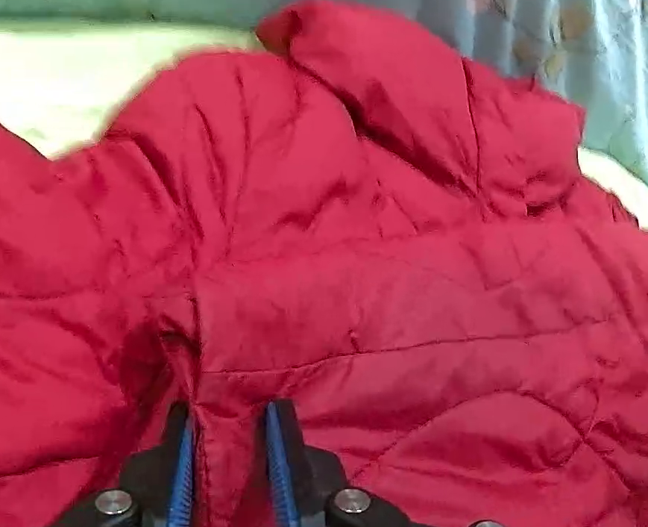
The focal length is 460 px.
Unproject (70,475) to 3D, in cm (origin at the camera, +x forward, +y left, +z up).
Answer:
(10.1, 6.7, -5.8)

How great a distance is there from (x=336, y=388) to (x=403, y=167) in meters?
0.150

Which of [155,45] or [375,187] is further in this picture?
[155,45]

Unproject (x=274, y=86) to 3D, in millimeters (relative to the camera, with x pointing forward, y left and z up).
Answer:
(211, 21, 86)

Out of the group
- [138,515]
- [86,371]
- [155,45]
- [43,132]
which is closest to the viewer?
[138,515]

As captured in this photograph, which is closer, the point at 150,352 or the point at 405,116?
the point at 150,352

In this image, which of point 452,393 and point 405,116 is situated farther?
point 405,116

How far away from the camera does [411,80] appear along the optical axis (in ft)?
0.830

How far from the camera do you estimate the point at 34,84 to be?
22.3cm

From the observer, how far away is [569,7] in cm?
33.2

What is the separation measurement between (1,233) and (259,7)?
0.884 feet

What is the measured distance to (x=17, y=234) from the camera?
121 millimetres

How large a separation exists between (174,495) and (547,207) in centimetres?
31.0

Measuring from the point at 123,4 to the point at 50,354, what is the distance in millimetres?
285

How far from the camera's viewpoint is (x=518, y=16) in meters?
0.340

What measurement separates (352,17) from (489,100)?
116mm

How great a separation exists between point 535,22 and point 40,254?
1.384 feet

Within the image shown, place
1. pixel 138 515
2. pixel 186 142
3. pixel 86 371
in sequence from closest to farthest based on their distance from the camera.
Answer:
1. pixel 138 515
2. pixel 86 371
3. pixel 186 142

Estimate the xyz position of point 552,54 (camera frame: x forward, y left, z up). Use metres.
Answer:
(0.372, -0.229, 0.199)

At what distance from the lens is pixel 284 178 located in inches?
7.39

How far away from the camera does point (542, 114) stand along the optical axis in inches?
12.29

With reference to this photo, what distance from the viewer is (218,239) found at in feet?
0.542

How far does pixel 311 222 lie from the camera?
19.3cm
